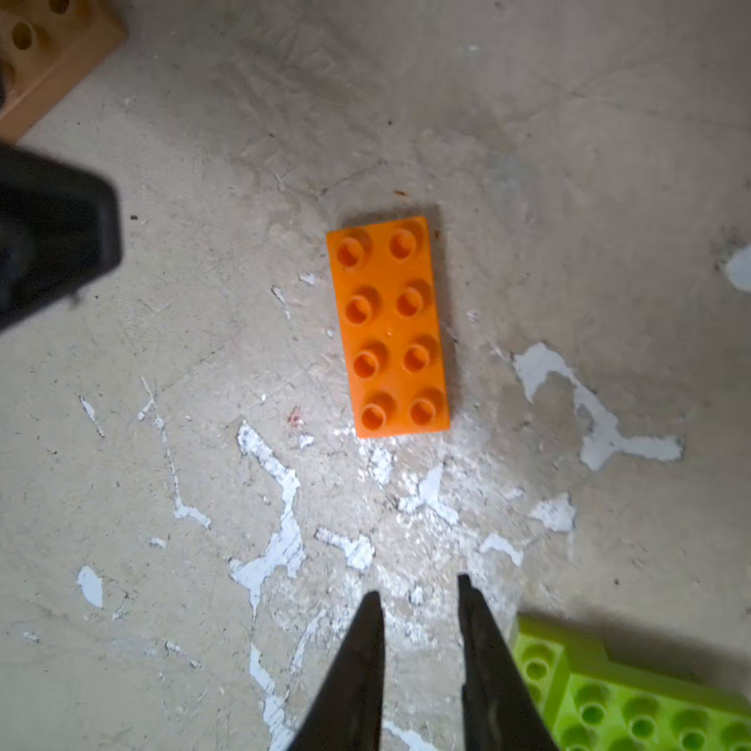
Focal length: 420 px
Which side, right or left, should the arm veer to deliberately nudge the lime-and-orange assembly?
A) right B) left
A) right
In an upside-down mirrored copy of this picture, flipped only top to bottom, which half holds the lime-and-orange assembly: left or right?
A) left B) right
B) right
